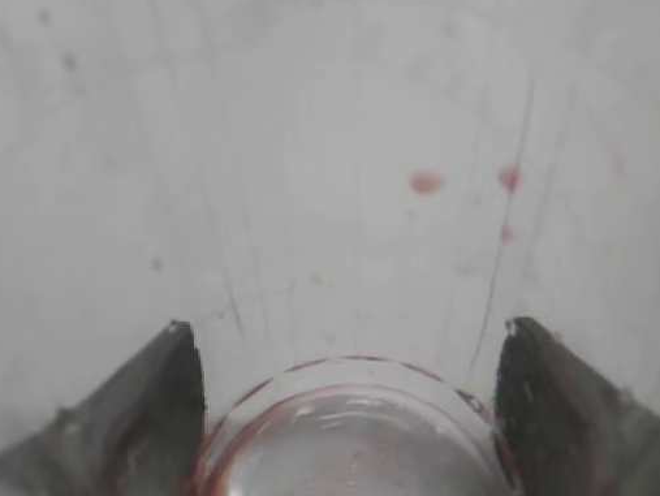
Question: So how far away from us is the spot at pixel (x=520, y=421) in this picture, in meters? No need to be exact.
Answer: approx. 0.11 meters

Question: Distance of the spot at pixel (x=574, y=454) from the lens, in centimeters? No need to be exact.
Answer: approx. 9 centimeters

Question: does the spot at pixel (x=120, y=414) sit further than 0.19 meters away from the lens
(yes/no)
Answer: no

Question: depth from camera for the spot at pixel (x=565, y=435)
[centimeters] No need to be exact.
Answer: approx. 9 centimeters

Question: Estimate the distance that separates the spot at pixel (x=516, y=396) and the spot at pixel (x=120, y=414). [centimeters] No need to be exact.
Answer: approx. 6 centimeters

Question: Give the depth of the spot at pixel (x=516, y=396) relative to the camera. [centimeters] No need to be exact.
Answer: approx. 11 centimeters

